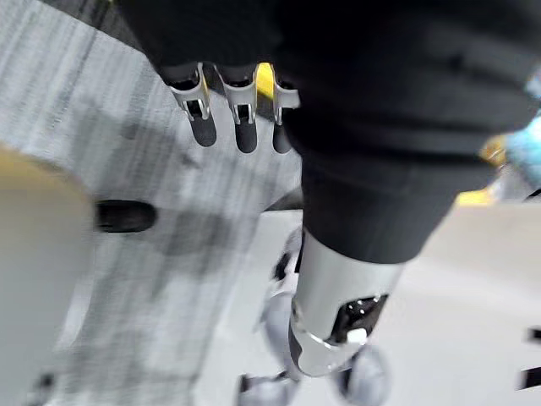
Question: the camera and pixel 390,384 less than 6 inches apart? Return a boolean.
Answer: false

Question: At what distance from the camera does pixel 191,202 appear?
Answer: 59.6 centimetres

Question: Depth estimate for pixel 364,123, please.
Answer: 5.3 centimetres

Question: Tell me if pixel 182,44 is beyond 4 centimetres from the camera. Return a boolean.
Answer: true

